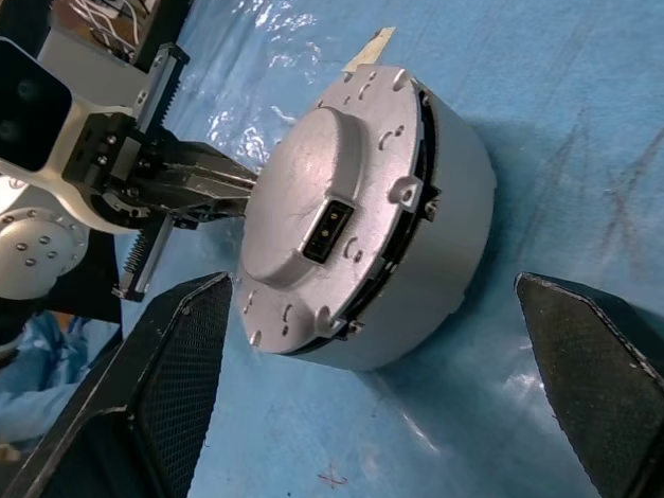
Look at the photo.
1. Please report the distance between the lens and the surface at <418, 318>. [centimetres] Digits only.
11.0
2. What's the distance from my viewpoint to the surface at <557, 212>? [centimetres] Digits only.
10.7
3. What's the range from the camera to the surface at <599, 281>? [centimetres] Digits only.
9.5
4. depth from camera for the surface at <325, 98>
[centimetres] Digits only.
14.7
5. I'd like the distance from the camera to the surface at <648, 466>. [centimetres] Digits only.
6.0
